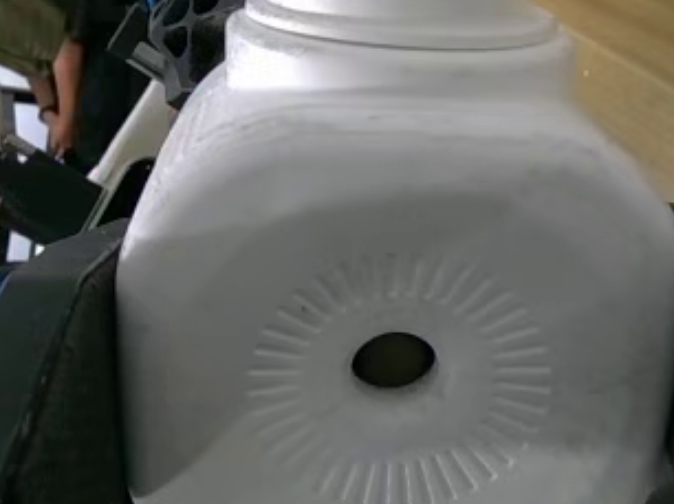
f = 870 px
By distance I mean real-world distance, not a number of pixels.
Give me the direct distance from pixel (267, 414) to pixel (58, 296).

2.4 cm

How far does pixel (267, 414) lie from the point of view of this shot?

8.7 cm

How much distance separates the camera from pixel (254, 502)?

9.1 cm

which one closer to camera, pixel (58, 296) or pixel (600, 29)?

pixel (58, 296)

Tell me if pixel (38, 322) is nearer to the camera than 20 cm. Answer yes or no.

yes

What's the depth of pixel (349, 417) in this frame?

8.8 cm

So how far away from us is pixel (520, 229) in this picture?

7.8 cm

